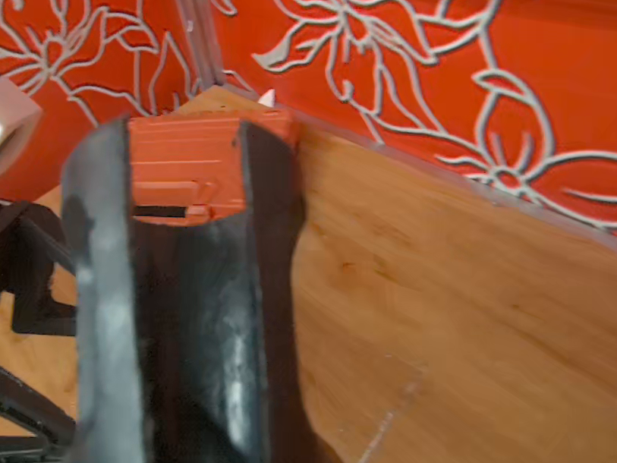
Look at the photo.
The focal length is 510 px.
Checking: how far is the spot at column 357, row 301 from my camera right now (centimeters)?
50.5 cm
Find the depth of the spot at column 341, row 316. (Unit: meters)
0.496 m
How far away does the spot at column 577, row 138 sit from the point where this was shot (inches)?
20.6 in
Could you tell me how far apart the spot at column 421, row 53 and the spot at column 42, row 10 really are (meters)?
0.506 m
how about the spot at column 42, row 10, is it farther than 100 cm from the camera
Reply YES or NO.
NO
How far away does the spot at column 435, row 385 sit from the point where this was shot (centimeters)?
44.2 cm
